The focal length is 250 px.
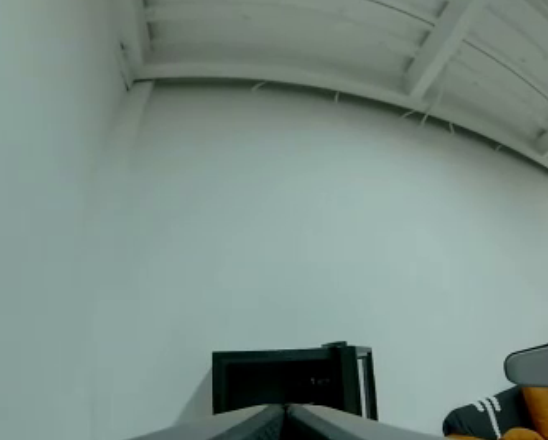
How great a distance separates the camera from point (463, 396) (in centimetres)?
89.3

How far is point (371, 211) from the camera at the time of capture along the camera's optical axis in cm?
140.9

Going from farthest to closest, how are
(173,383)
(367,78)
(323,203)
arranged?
(367,78), (323,203), (173,383)

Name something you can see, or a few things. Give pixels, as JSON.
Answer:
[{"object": "fridge", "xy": [293, 379]}]

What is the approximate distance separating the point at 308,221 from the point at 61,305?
4.012ft

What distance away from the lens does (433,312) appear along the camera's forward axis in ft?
3.707

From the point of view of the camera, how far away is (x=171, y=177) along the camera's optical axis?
1355 millimetres

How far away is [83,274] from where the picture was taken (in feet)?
3.210

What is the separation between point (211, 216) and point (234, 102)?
0.960 m

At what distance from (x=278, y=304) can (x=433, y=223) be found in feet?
3.694

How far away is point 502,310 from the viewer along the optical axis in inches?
46.60

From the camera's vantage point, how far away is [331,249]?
1.250m

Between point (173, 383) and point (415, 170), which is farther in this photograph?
point (415, 170)

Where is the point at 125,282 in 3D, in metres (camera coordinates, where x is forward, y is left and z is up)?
(1.020, 0.680, -0.256)

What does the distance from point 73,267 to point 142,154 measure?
0.760 m

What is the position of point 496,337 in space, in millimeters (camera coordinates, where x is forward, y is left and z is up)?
(1087, -1383, -636)

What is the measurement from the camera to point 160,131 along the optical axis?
5.034 feet

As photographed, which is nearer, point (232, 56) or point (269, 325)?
point (269, 325)
